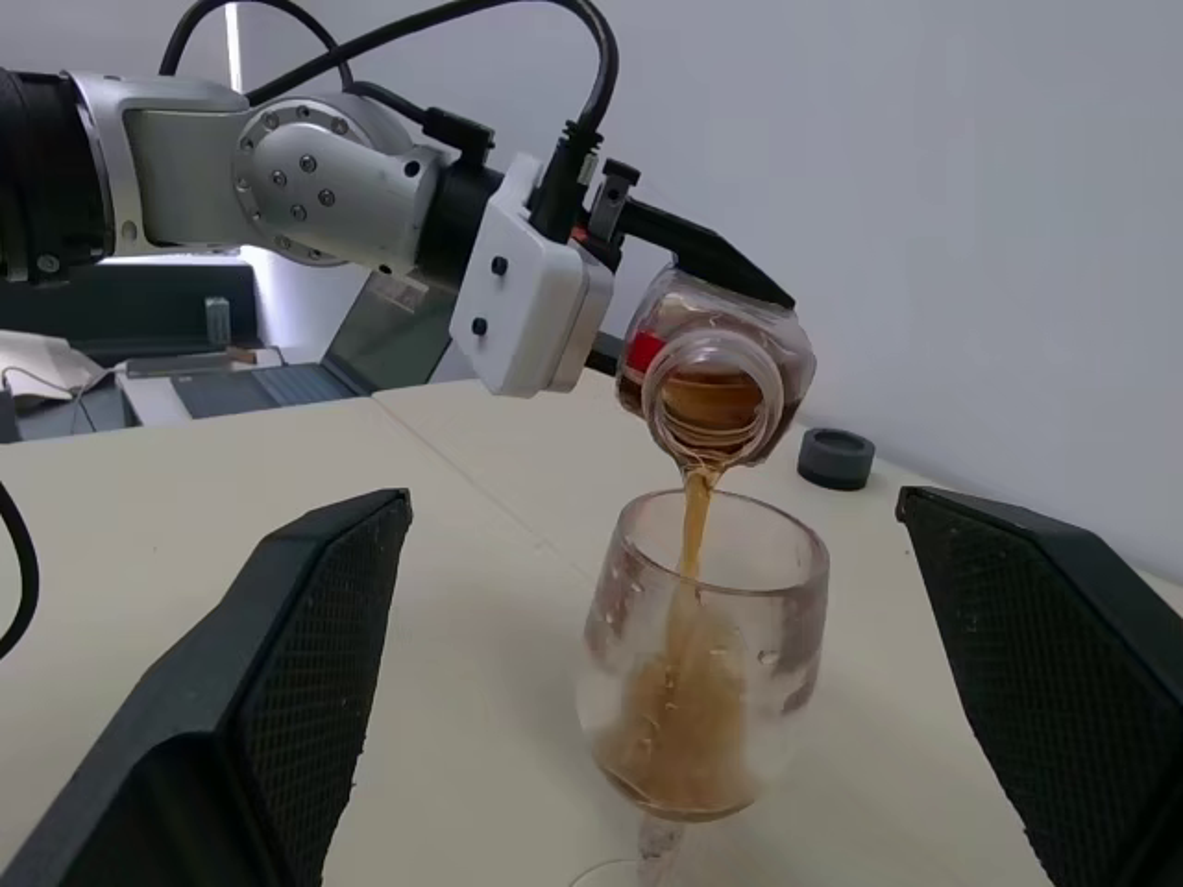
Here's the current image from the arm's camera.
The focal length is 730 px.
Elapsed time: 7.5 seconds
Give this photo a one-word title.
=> Pouring
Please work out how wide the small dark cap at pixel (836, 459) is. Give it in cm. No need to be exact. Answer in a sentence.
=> The real width of the small dark cap at pixel (836, 459) is roughly 6cm.
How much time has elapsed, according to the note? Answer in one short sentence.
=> The elapsed time is 7.5 seconds.
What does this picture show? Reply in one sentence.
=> A robot arm tips a clear bottle to pour a brownish liquid into a clear glass on a pale table, with dark gripper fingers at the sides of the view.
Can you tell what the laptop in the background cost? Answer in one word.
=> No
